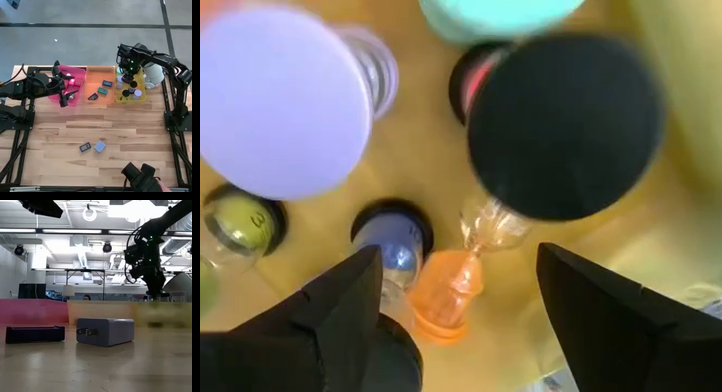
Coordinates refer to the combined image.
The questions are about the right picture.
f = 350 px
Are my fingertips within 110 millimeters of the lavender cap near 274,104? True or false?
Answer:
True
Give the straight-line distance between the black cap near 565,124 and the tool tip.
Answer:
My estimate: 50 millimeters.
